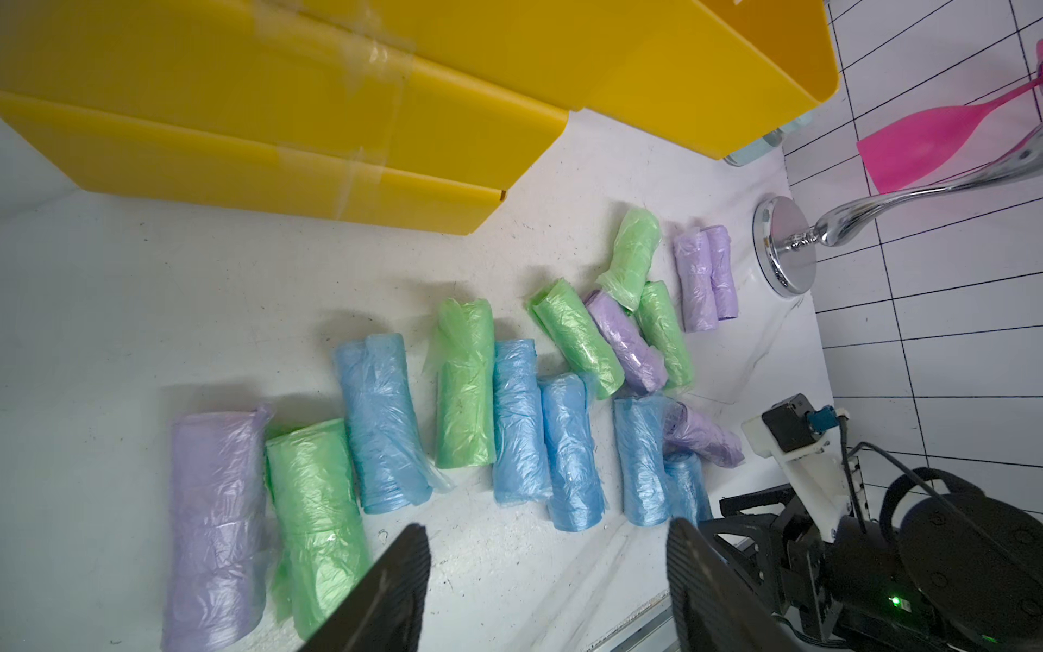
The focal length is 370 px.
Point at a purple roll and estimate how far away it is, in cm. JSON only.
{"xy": [646, 376], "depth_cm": 34.2}
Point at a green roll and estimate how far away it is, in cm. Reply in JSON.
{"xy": [555, 306], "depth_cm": 29.8}
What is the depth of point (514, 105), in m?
0.156
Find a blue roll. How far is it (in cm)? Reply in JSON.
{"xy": [519, 469], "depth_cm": 26.2}
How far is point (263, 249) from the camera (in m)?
0.222
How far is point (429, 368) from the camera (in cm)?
24.4
